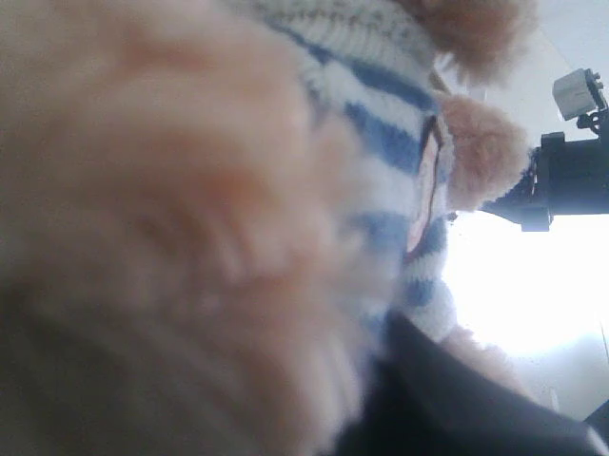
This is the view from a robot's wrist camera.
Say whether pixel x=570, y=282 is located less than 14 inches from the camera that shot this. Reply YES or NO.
NO

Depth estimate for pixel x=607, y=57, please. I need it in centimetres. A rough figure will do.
114

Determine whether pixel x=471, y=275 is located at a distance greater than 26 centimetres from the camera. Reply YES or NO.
YES

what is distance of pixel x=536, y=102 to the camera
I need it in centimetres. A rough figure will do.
84

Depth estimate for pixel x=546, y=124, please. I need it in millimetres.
855

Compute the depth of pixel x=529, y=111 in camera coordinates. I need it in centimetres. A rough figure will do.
79

